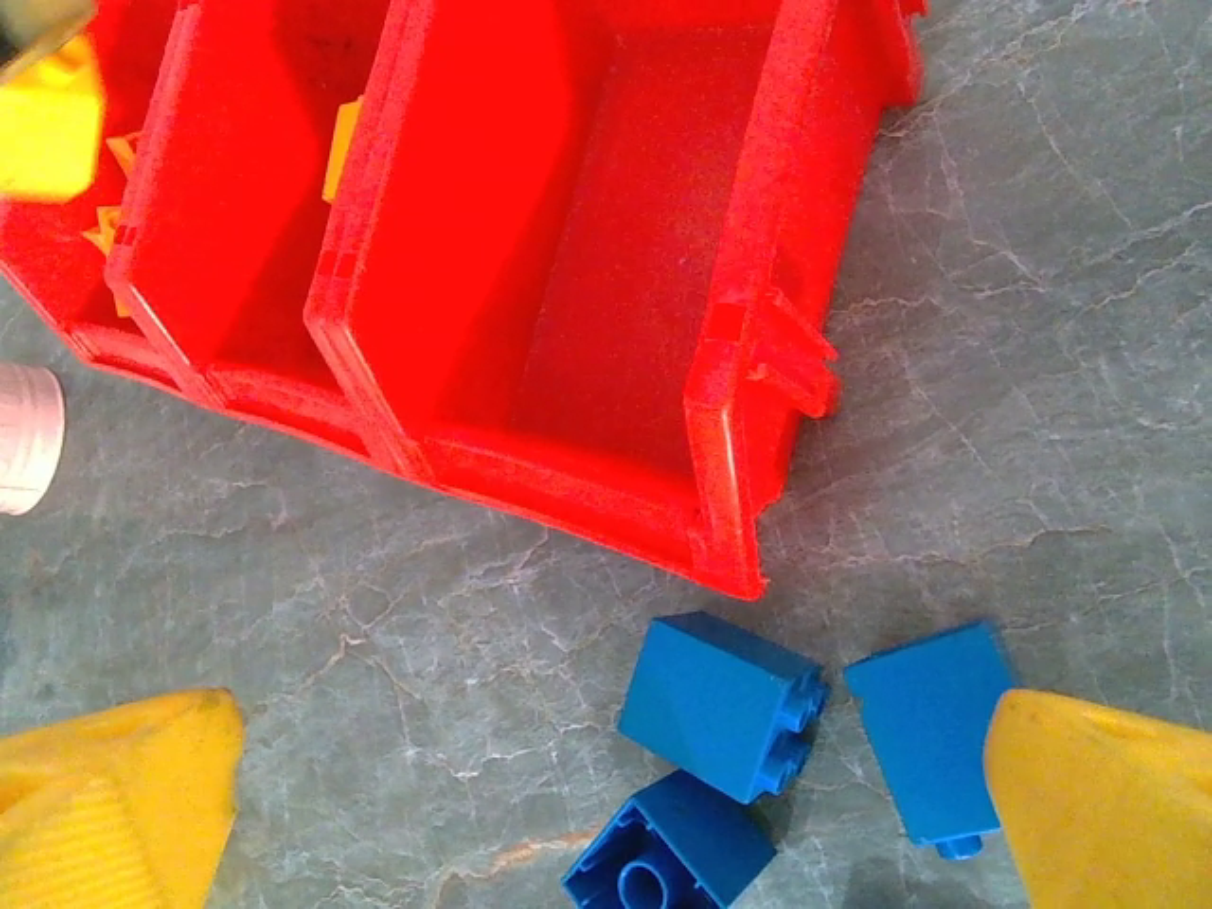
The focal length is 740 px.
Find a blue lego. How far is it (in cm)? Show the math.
Location: (722, 701)
Opposite edges: (636, 668), (807, 745)
Size in pixels = √((807 - 636)² + (745 - 668)²) = 188 px
Real size ≈ 4.8 cm
Distance = focal length · real size / size in pixels = 740 · 4.8 / 188 = 18.9 cm
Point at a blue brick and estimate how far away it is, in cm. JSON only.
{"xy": [678, 847], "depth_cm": 17.0}
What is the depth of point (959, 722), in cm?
15.4
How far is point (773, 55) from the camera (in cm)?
14.4
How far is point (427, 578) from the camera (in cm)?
27.5
